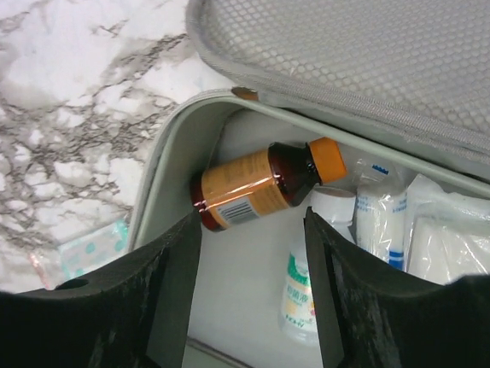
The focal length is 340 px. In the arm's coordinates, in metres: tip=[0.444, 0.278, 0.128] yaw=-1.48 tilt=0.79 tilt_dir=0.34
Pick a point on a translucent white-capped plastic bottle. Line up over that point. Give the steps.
Translucent white-capped plastic bottle: pixel (333, 204)
Spot straight below the gripper: (279, 197)
Error right in the image ≈ 0.032 m
Error up in the image ≈ -0.006 m
Image right, in the arm's axes = (cos(yaw), sin(yaw)) = (cos(-1.48), sin(-1.48)) = (0.091, -0.996)
Image up, in the arm's axes = (-sin(yaw), cos(yaw)) = (0.996, 0.091)
Move = error right × image right + error up × image up = 0.032 × (0.091, -0.996) + (-0.006) × (0.996, 0.091) = (-0.003, -0.032) m
New position = tip + move = (0.444, 0.278) + (-0.003, -0.032) = (0.441, 0.246) m
Length of the move = √((-0.003)² + (-0.032)²) = 0.032 m
Already lined up (within 0.02 m)? 0.032 ≥ 0.02, so no
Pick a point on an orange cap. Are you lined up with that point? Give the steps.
Orange cap: pixel (327, 158)
Spot straight below the gripper: (279, 197)
Error right in the image ≈ 0.028 m
Error up in the image ≈ 0.024 m
Image right, in the arm's axes = (cos(yaw), sin(yaw)) = (cos(-1.48), sin(-1.48)) = (0.091, -0.996)
Image up, in the arm's axes = (-sin(yaw), cos(yaw)) = (0.996, 0.091)
Move = error right × image right + error up × image up = 0.028 × (0.091, -0.996) + 0.024 × (0.996, 0.091) = (0.026, -0.026) m
New position = tip + move = (0.444, 0.278) + (0.026, -0.026) = (0.470, 0.252) m
Length of the move = √(0.026² + (-0.026)²) = 0.037 m
Lined up (within 0.02 m)? 0.037 ≥ 0.02, so no
